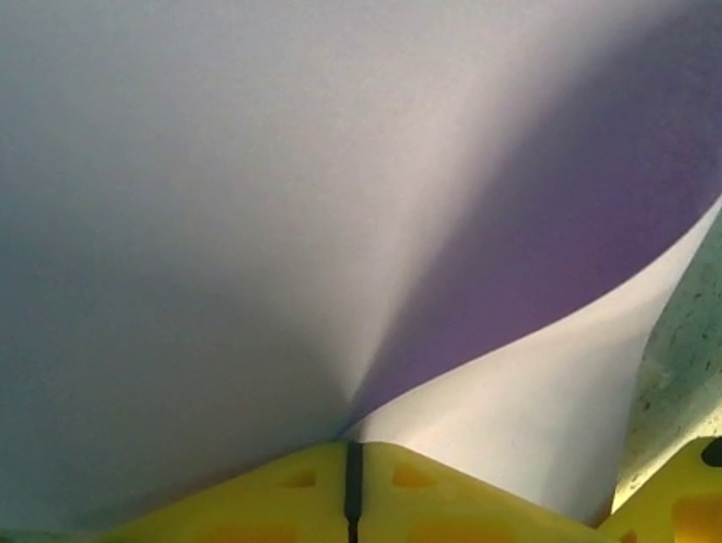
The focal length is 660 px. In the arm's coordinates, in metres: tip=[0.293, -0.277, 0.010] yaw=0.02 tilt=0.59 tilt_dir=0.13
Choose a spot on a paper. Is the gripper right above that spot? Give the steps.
Paper: pixel (211, 134)
Where the gripper would land: (347, 471)
Offset right in the image ≈ -0.016 m
Offset up in the image ≈ 0.051 m
Image right, in the arm's axes = (cos(yaw), sin(yaw)) = (cos(0.02), sin(0.02)) = (1.000, 0.020)
Image up, in the arm's axes = (-sin(yaw), cos(yaw)) = (-0.020, 1.000)
Move = offset right × image right + offset up × image up = -0.016 × (1.000, 0.020) + 0.051 × (-0.020, 1.000) = (-0.017, 0.051) m
New position = tip + move = (0.293, -0.277) + (-0.017, 0.051) = (0.276, -0.226) m
Distance to move = √((-0.017)² + 0.051²) = 0.054 m
Lined up (within 0.02 m)? 0.054 ≥ 0.02, so no
